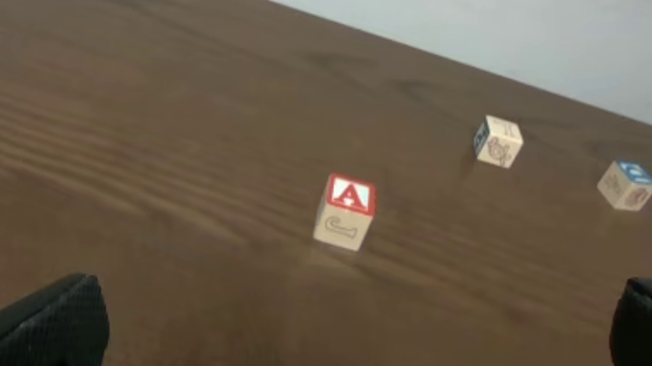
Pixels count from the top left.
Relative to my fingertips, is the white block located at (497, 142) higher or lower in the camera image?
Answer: Higher.
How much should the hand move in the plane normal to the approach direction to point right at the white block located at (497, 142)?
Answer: Right: 116 mm, down: 154 mm.
